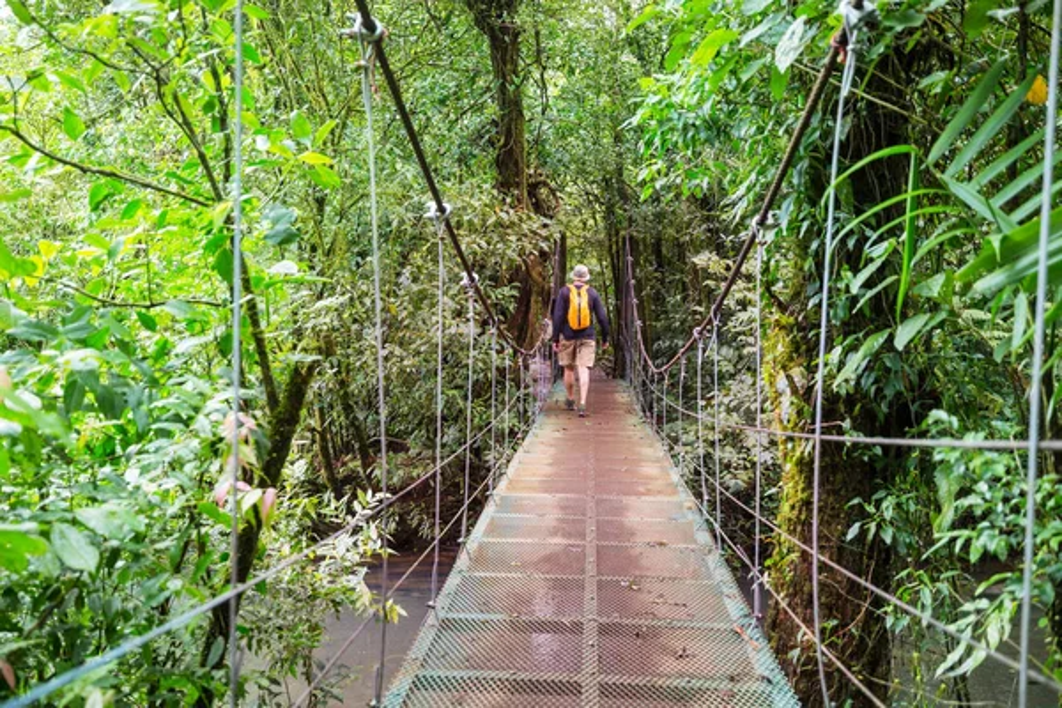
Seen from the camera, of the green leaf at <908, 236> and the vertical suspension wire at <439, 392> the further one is the vertical suspension wire.
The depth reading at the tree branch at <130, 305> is 2.91 m.
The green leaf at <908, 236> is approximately 0.03 m in width.
